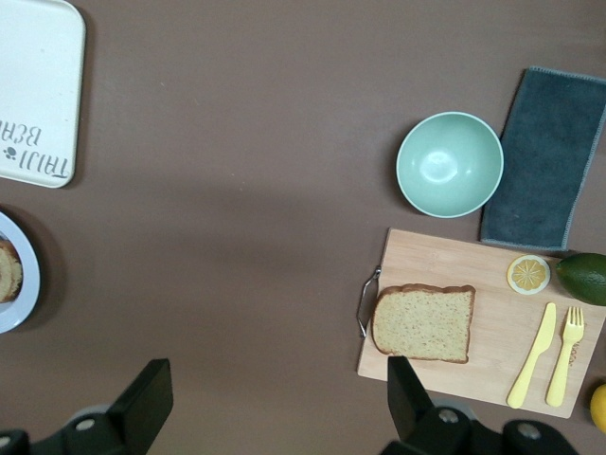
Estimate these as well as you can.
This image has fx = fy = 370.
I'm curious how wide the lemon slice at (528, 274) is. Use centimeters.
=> 5.8 cm
